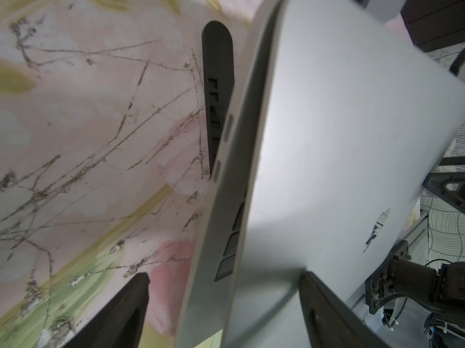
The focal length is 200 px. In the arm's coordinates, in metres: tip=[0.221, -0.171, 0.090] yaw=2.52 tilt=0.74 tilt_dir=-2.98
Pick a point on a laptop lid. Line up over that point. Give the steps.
Laptop lid: at (343, 137)
Spot straight below the gripper: (225, 283)
Error right in the picture ≈ 0.022 m
Error up in the picture ≈ 0.061 m
Picture right, in the arm's axes = (cos(yaw), sin(yaw)) = (cos(2.52), sin(2.52)) = (-0.813, 0.582)
Picture up, in the arm's axes = (-sin(yaw), cos(yaw)) = (-0.582, -0.813)
Move = error right × picture right + error up × picture up = 0.022 × (-0.813, 0.582) + 0.061 × (-0.582, -0.813) = (-0.053, -0.037) m
Target = tip + move = (0.221, -0.171) + (-0.053, -0.037) = (0.168, -0.208) m
Length of the move = √((-0.053)² + (-0.037)²) = 0.065 m
Lined up already (within 0.02 m)? 0.065 ≥ 0.02, so no
